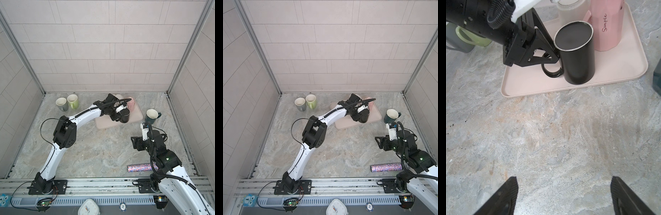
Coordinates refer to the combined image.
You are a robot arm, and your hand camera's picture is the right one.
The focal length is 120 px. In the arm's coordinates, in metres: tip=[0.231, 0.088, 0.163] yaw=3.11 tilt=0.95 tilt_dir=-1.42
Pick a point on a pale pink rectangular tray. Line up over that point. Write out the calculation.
Pale pink rectangular tray: pixel (622, 74)
Going straight down, the gripper lands at: (585, 179)
Gap right in the image ≈ 0.102 m
Gap up in the image ≈ 0.210 m
Image right, in the arm's axes = (cos(yaw), sin(yaw)) = (cos(3.11), sin(3.11)) = (-1.000, 0.032)
Image up, in the arm's axes = (-sin(yaw), cos(yaw)) = (-0.032, -1.000)
Move = gap right × image right + gap up × image up = 0.102 × (-1.000, 0.032) + 0.210 × (-0.032, -1.000) = (-0.109, -0.207) m
Target = tip + move = (0.231, 0.088) + (-0.109, -0.207) = (0.122, -0.119) m
Length of the move = √((-0.109)² + (-0.207)²) = 0.234 m
Lined up already (within 0.02 m)? 0.234 ≥ 0.02, so no
